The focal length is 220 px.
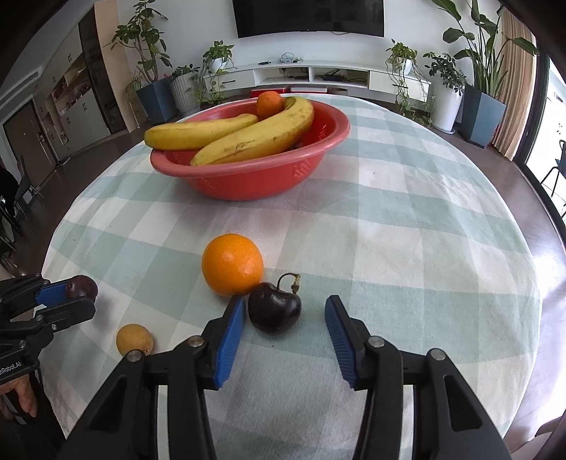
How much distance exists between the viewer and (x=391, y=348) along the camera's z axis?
0.069m

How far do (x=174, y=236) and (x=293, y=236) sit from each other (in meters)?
0.107

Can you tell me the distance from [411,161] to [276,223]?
0.630ft

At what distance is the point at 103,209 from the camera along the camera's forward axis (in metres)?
0.218

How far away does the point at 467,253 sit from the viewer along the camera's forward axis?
5.32 inches

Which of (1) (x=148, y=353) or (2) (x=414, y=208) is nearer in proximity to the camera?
(1) (x=148, y=353)

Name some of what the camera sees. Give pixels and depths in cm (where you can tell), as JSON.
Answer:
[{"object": "small yellow fruit", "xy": [134, 340], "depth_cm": 10.2}, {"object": "red bowl", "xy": [248, 177]}, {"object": "tangerine", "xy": [270, 103], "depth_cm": 20.9}, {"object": "dark cherry", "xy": [274, 308], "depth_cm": 11.1}, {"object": "orange", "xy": [232, 264], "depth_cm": 11.8}]

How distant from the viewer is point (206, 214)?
0.188 metres

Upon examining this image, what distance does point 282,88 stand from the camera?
164.8cm

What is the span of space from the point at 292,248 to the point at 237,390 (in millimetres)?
104

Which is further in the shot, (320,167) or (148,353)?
(320,167)

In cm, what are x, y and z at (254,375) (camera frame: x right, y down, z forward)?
(-1.7, 7.4, 10.7)

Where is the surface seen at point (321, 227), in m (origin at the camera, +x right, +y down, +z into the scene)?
(0.029, -0.014, 0.166)

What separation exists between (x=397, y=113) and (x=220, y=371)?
1.973m

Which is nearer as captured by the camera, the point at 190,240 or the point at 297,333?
the point at 297,333

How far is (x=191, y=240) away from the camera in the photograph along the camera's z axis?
0.172m

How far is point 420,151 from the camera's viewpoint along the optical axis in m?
0.237

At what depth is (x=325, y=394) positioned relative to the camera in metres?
0.097
